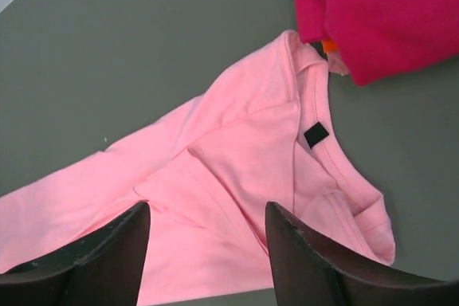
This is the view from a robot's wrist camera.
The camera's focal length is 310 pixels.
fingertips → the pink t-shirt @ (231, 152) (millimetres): 183
